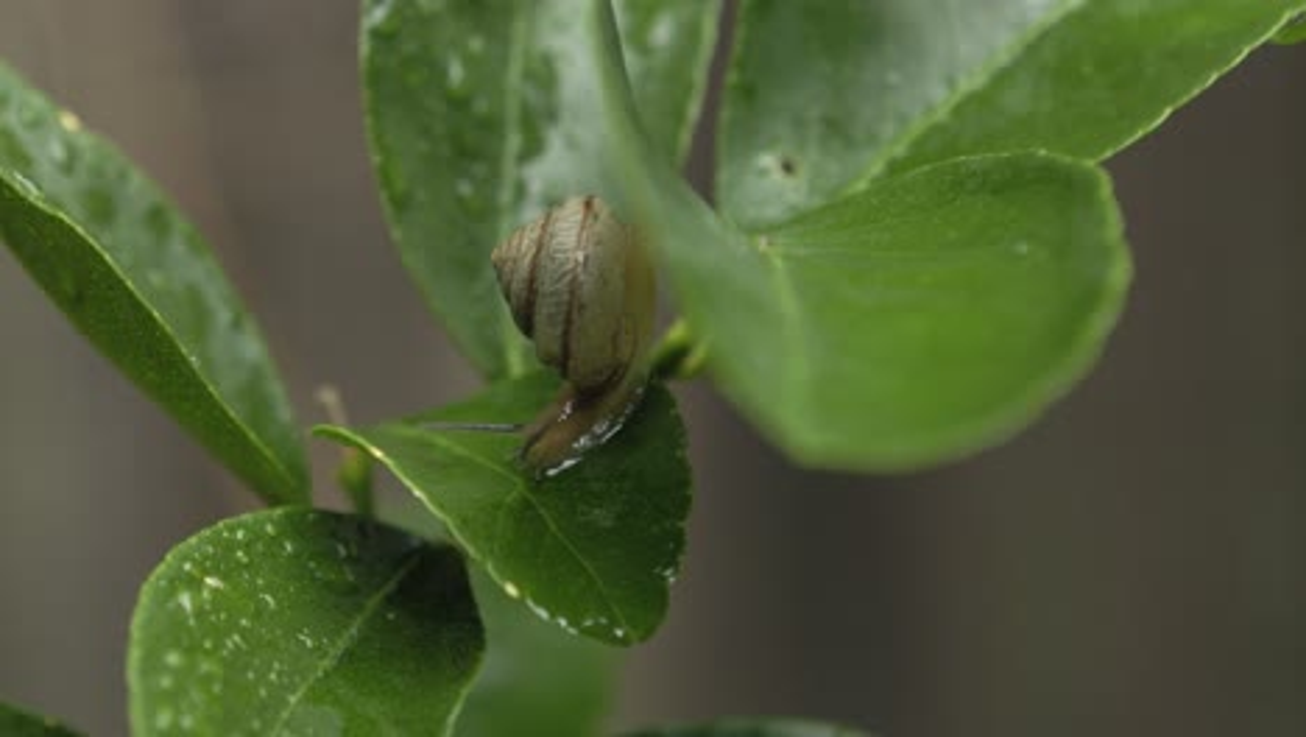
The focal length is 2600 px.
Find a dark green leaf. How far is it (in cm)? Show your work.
Pixel: (911, 311)
Endpoints: (710, 361), (1123, 255)
Size in pixels = √((1123 − 710)² + (361 − 255)²) = 426 px
True size ≈ 3.3 cm
Depth = focal length × true size / size in pixels = 2600 × 3.3 / 426 = 20.1 cm
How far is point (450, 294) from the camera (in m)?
0.30
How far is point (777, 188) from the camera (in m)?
0.28
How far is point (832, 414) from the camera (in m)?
0.19
